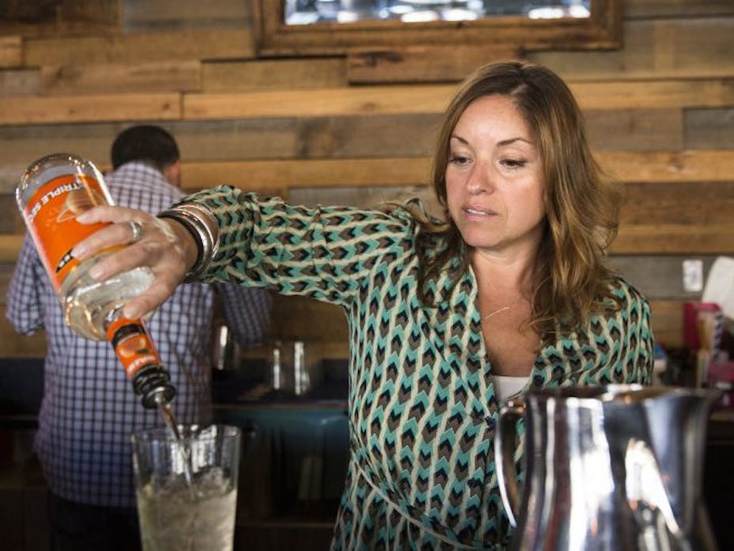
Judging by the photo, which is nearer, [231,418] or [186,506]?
[186,506]

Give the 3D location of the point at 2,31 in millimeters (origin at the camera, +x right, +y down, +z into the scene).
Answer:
(-1179, -790, 3556)

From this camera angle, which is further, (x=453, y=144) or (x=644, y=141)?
(x=644, y=141)

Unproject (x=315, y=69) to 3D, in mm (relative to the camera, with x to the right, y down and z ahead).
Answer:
(-160, -642, 3426)

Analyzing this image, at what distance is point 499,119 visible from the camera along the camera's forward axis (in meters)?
1.64

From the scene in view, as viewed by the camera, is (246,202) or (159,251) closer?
(159,251)

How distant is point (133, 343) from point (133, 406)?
1781mm

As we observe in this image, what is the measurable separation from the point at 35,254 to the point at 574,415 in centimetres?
215

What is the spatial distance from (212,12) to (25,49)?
2.06 ft

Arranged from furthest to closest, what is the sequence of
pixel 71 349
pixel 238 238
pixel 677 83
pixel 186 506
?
pixel 677 83, pixel 71 349, pixel 238 238, pixel 186 506

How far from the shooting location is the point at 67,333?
107 inches

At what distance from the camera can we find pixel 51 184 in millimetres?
1087

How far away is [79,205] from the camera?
107 cm

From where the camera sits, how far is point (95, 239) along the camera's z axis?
3.42ft

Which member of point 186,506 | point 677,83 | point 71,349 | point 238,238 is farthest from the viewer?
point 677,83

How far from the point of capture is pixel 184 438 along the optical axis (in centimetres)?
101

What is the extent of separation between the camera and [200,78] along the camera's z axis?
3.47 m

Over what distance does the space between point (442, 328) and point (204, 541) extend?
25.4 inches

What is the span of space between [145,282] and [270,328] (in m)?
2.30

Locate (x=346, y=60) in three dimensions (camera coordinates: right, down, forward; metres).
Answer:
(-0.06, -0.67, 3.41)

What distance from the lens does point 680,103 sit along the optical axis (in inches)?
131

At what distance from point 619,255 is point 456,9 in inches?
35.3

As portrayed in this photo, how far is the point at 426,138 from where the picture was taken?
339 cm
